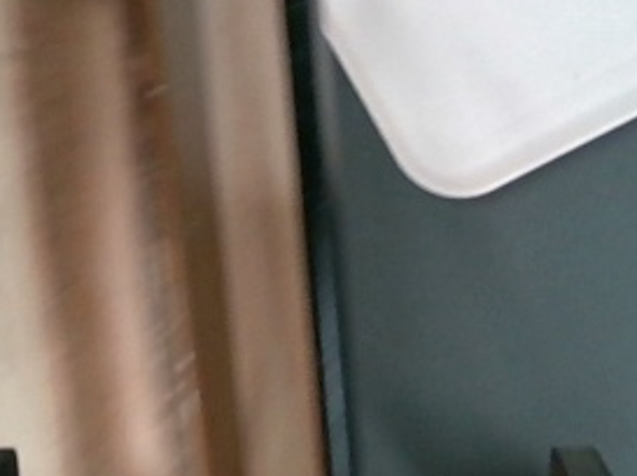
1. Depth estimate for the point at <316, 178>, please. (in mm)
198 millimeters
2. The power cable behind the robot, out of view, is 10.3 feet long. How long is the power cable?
The power cable is 10.3 feet long.
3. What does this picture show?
It shows a close, slightly blurry view of a dark grey surface with a white, round-cornered object on it, next to brown and beige strips.
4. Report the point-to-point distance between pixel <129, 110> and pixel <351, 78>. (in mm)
276 millimeters
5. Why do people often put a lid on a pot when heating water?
A lid keeps heat and steam in, so the water boils sooner.
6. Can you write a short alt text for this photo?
A white object with a rounded corner rests on a dark grey surface beside blurry brown bands.
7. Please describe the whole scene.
The right side shows a flat, dark grey surface with a pale, rounded corner of something lying on it at the top. The left side is filled with blurry brown and beige vertical bands. Small dark tips, likely the gripper's, poke in at the bottom edge.
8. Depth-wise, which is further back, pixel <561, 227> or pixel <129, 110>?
pixel <561, 227>
